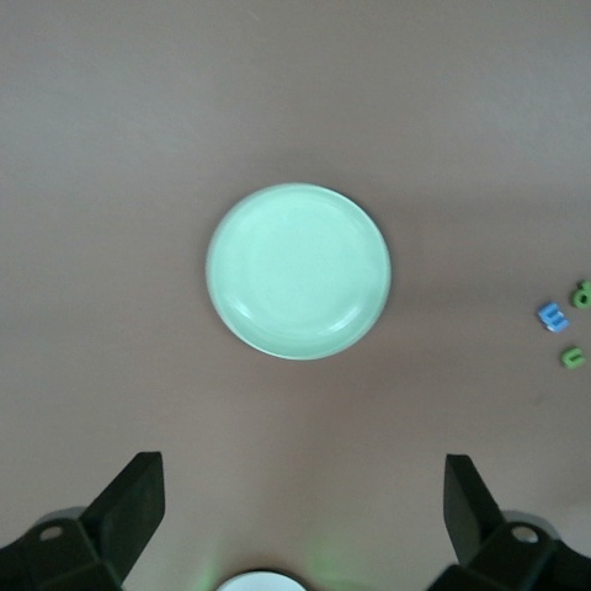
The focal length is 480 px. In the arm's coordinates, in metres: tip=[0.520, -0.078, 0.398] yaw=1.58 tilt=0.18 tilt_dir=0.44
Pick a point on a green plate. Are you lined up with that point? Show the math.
Green plate: pixel (298, 270)
Where the gripper would land: (297, 268)
Offset right in the image: about 0.001 m
Offset up in the image: about -0.002 m
Image right, in the arm's axes = (cos(yaw), sin(yaw)) = (cos(1.58), sin(1.58)) = (-0.009, 1.000)
Image up, in the arm's axes = (-sin(yaw), cos(yaw)) = (-1.000, -0.009)
Move = offset right * image right + offset up * image up = 0.001 * (-0.009, 1.000) + (-0.002) * (-1.000, -0.009) = (0.002, 0.001) m
Target = tip + move = (0.520, -0.078) + (0.002, 0.001) = (0.522, -0.077) m
Length of the move = sqrt(0.002^2 + 0.001^2) = 0.002 m
Lined up (within 0.02 m)? 0.002 < 0.02, so yes
